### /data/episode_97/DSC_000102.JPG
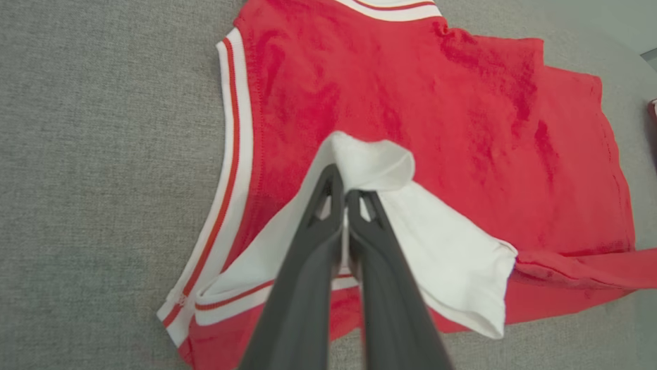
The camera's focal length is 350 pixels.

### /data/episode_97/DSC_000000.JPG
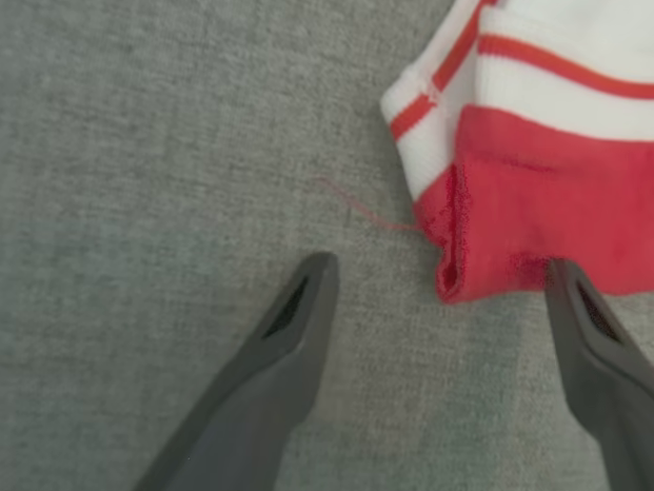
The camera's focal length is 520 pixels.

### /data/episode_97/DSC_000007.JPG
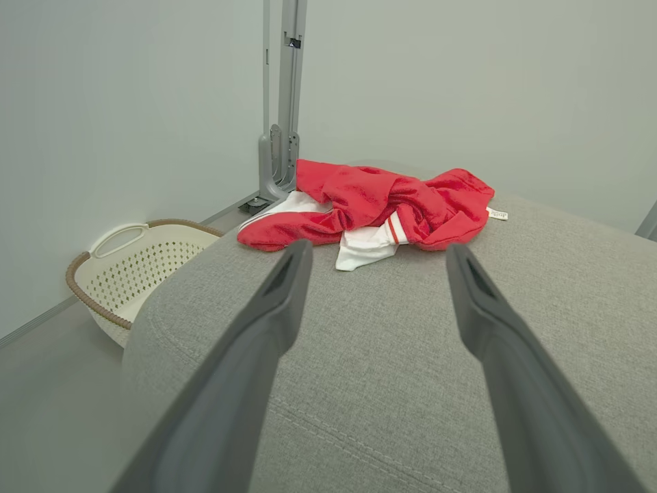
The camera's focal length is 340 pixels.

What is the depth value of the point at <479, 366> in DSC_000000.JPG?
0.103 meters

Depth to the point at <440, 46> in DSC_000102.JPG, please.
0.261 meters

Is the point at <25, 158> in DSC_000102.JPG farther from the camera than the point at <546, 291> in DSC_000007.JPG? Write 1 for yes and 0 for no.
0

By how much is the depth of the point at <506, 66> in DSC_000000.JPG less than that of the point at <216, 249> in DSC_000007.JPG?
0.268 meters

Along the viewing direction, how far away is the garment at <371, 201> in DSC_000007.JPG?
0.342 meters

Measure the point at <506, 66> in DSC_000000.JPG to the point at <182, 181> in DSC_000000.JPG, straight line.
0.058 meters

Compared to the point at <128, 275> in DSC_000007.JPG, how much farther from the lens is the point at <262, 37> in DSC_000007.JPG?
0.111 meters

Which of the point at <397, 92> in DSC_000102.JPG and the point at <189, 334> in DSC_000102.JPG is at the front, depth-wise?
The point at <189, 334> in DSC_000102.JPG

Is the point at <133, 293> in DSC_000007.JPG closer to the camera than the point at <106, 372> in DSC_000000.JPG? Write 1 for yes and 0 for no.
0

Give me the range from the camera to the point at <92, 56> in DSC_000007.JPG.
0.509 meters

